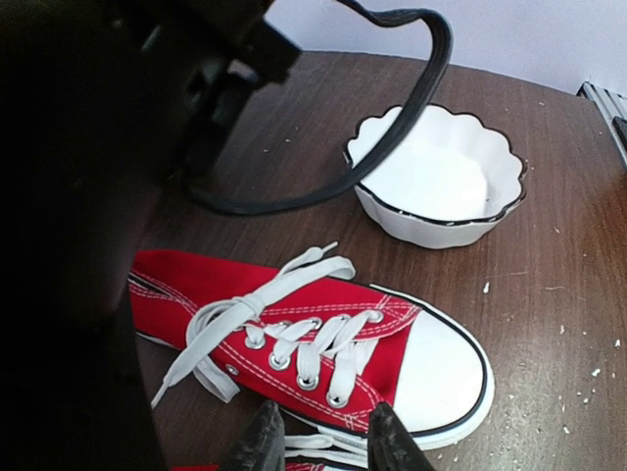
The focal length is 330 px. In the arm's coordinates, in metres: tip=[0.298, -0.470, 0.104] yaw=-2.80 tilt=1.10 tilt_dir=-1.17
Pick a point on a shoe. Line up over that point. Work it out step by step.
Shoe: at (327, 345)
Going straight down, the gripper lands at: (339, 434)
Gap right in the image ≈ -0.004 m
Gap up in the image ≈ 0.042 m
Image right, in the arm's axes = (cos(yaw), sin(yaw)) = (cos(-2.80), sin(-2.80)) = (-0.942, -0.335)
Image up, in the arm's axes = (-sin(yaw), cos(yaw)) = (0.335, -0.942)
Move = gap right * image right + gap up * image up = -0.004 * (-0.942, -0.335) + 0.042 * (0.335, -0.942) = (0.018, -0.038) m
Goal = tip + move = (0.298, -0.470) + (0.018, -0.038) = (0.316, -0.508) m
Distance to move = sqrt(0.018^2 + (-0.038)^2) = 0.042 m
Lined up to begin with (within 0.02 m)? 0.042 >= 0.02, so no
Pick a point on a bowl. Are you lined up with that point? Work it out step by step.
Bowl: at (449, 183)
Going straight down, the gripper lands at: (339, 434)
Gap right in the image ≈ 0.095 m
Gap up in the image ≈ 0.185 m
Image right, in the arm's axes = (cos(yaw), sin(yaw)) = (cos(-2.80), sin(-2.80)) = (-0.942, -0.335)
Image up, in the arm's axes = (-sin(yaw), cos(yaw)) = (0.335, -0.942)
Move = gap right * image right + gap up * image up = 0.095 * (-0.942, -0.335) + 0.185 * (0.335, -0.942) = (-0.028, -0.206) m
Goal = tip + move = (0.298, -0.470) + (-0.028, -0.206) = (0.270, -0.676) m
Distance to move = sqrt((-0.028)^2 + (-0.206)^2) = 0.208 m
Lined up (within 0.02 m)? 0.208 >= 0.02, so no
